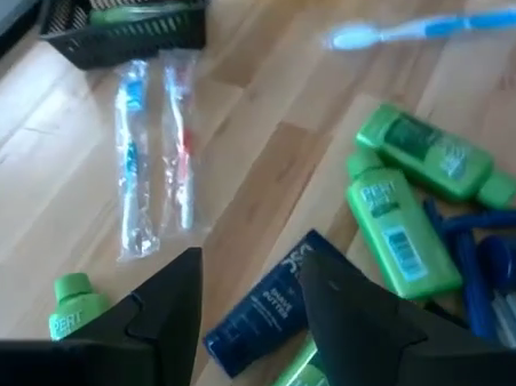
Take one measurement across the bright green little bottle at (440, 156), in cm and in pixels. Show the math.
True span: about 3.8 cm
Opposite edges: (425, 185), (453, 134)
Apparent span = sqrt((453 - 425)^2 + (185 - 134)^2) = 58 px
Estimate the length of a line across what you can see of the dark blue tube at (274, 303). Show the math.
True span: about 3.6 cm
Opposite edges: (256, 285), (301, 330)
Apparent span = sqrt((301 - 256)^2 + (330 - 285)^2) = 64 px
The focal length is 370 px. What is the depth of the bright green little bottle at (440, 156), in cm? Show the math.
Distance from the camera = focal length * true span / apparent span = 370 * 3.8 / 58 = 24.2 cm
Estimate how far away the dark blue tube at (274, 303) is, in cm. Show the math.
Distance from the camera = focal length * true span / apparent span = 370 * 3.6 / 64 = 20.8 cm
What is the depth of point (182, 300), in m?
0.08
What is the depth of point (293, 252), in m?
0.24
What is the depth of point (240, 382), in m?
0.22
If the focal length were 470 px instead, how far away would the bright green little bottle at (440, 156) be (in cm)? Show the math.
Distance from the camera = focal length * true span / apparent span = 470 * 3.8 / 58 = 30.8 cm
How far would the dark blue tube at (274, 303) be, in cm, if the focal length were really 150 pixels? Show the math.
Distance from the camera = focal length * true span / apparent span = 150 * 3.6 / 64 = 8.4 cm
